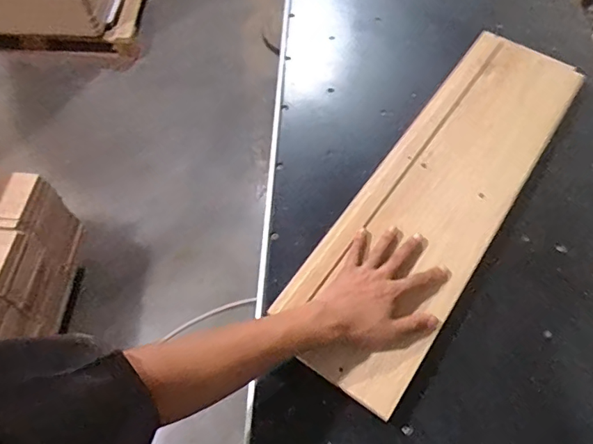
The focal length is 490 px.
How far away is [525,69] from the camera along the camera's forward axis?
32.95 inches

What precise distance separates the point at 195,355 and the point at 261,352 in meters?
0.07

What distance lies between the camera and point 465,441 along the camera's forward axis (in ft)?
1.82

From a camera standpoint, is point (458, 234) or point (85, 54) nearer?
point (458, 234)

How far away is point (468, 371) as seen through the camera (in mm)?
598

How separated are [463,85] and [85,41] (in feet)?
6.07

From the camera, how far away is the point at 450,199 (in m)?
0.69

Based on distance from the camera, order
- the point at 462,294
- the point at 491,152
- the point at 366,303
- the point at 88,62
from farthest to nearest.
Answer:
the point at 88,62 → the point at 491,152 → the point at 462,294 → the point at 366,303

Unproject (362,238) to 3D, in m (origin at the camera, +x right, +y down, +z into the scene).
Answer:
(0.088, 0.022, 0.653)

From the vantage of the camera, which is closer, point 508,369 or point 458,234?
point 508,369

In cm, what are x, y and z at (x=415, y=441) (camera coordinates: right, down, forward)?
(13.5, 24.7, 54.9)

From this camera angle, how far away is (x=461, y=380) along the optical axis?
59.1 cm

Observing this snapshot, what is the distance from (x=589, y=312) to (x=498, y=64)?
1.471 feet

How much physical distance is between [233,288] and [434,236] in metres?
1.04

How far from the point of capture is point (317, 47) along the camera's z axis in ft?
2.99

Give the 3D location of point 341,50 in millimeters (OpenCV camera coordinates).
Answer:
(84, -319, 904)

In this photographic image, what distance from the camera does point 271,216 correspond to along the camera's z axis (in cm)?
69.6

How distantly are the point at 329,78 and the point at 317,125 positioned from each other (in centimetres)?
10.9

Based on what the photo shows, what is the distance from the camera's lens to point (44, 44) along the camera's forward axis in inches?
84.35

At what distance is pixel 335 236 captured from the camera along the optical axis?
26.07 inches

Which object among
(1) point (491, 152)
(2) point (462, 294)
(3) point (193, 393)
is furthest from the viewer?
(1) point (491, 152)

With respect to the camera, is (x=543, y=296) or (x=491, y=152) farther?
(x=491, y=152)

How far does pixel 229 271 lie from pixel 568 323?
1.14m
